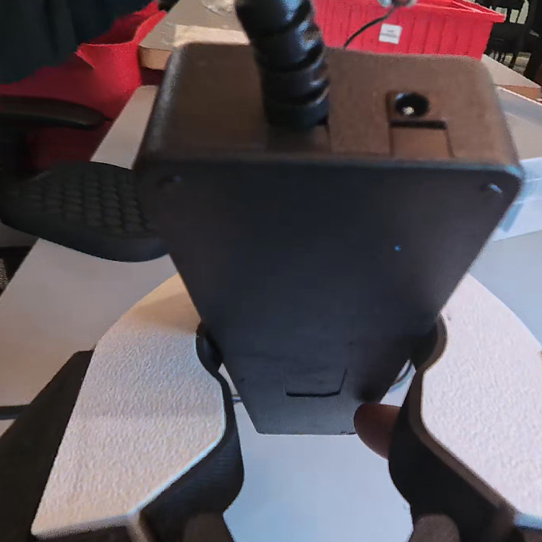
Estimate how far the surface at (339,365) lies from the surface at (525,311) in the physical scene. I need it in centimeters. Somewhere around 34.0 centimetres.
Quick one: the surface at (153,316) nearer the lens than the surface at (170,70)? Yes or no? no
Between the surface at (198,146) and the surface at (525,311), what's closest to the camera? The surface at (198,146).
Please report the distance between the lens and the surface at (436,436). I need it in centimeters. It's roughly 6.8 centimetres from the lens.
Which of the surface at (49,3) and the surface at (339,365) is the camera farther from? I think the surface at (49,3).
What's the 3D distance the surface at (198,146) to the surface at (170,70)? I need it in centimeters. Straight line: 1.6 centimetres.
